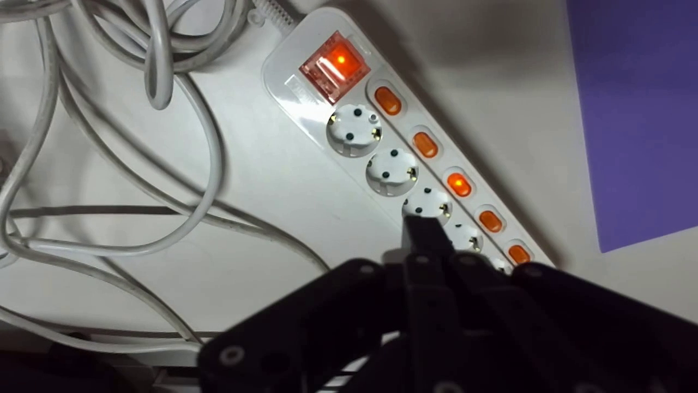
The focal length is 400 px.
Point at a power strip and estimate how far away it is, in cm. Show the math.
Location: (338, 89)
Edges: (366, 192), (442, 129)
Apparent size = √((442 - 366)² + (192 - 129)²) = 99 px
Actual size ≈ 7.1 cm
Depth = focal length × actual size / apparent size = 400 × 7.1 / 99 = 28.7 cm
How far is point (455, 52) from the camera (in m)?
0.29
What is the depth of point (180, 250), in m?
0.37
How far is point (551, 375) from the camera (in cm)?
7.4
